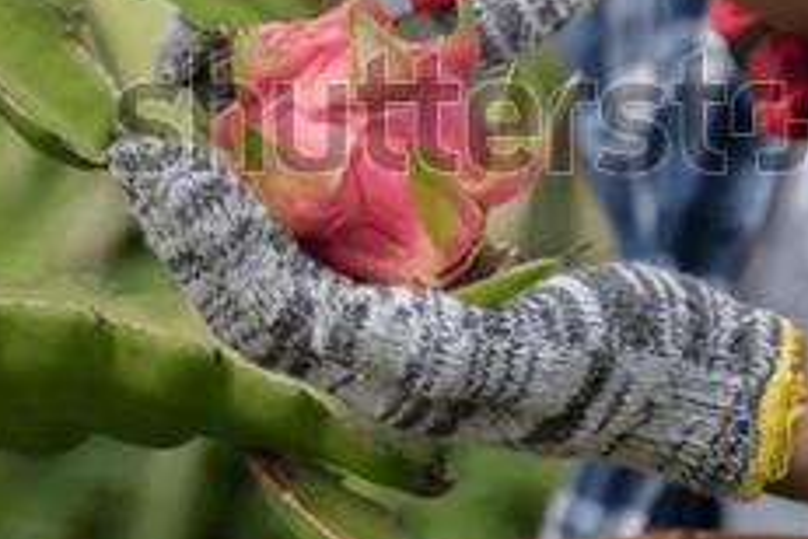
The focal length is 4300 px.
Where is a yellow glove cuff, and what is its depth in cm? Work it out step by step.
Position in the image: (778, 414)
Endpoints: (757, 495), (795, 327)
Apparent span = √((795 − 757)² + (495 − 327)²) = 172 px
Physical span ≈ 5.3 cm
Distance = focal length × physical span / apparent span = 4300 × 5.3 / 172 = 132.5 cm
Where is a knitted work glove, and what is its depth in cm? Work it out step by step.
Position in the image: (473, 355)
Endpoints: (131, 208), (788, 425)
Apparent span = √((788 − 131)² + (425 − 208)²) = 692 px
Physical span ≈ 20.4 cm
Distance = focal length × physical span / apparent span = 4300 × 20.4 / 692 = 126.8 cm
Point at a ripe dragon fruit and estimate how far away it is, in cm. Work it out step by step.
Position in the image: (372, 141)
Endpoints: (236, 47), (484, 218)
Apparent span = √((484 − 236)² + (218 − 47)²) = 301 px
Physical span ≈ 8.7 cm
Distance = focal length × physical span / apparent span = 4300 × 8.7 / 301 = 124.3 cm
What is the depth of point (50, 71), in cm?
130.8
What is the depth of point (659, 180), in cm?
189.3
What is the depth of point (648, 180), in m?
1.902
